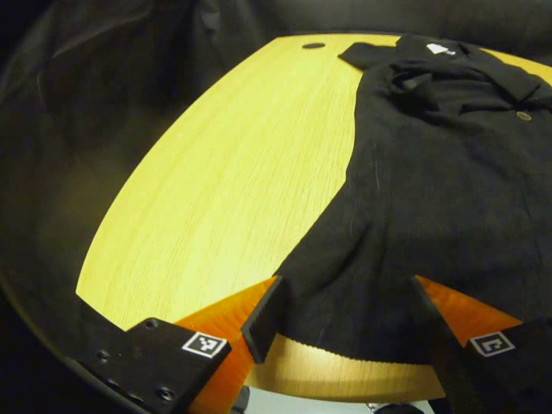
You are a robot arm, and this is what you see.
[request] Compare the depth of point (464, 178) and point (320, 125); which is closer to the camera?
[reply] point (464, 178)
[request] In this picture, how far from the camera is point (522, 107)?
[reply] 0.168 m
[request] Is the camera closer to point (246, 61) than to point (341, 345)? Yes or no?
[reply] no
